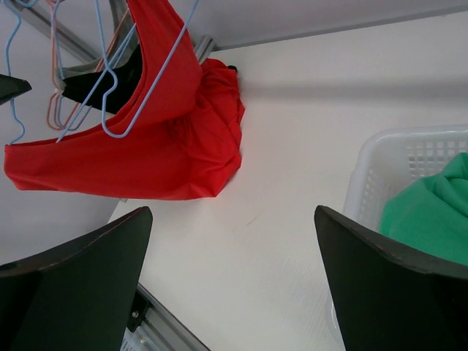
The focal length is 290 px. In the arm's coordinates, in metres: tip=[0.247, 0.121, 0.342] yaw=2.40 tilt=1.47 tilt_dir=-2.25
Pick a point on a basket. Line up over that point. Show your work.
Basket: pixel (395, 157)
Spot straight below the gripper: (374, 303)
Gap right in the picture: about 0.084 m
Gap up in the picture: about 0.160 m
Picture right, in the arm's axes = (cos(yaw), sin(yaw)) = (cos(2.40), sin(2.40)) = (-0.737, 0.675)
Picture up, in the arm's axes = (-sin(yaw), cos(yaw)) = (-0.675, -0.737)
Move = gap right * picture right + gap up * picture up = 0.084 * (-0.737, 0.675) + 0.160 * (-0.675, -0.737) = (-0.170, -0.061) m
Target = tip + move = (0.247, 0.121) + (-0.170, -0.061) = (0.077, 0.060) m
Length of the move = sqrt((-0.170)^2 + (-0.061)^2) = 0.181 m
Lined up to begin with (within 0.02 m)? 0.181 >= 0.02, so no
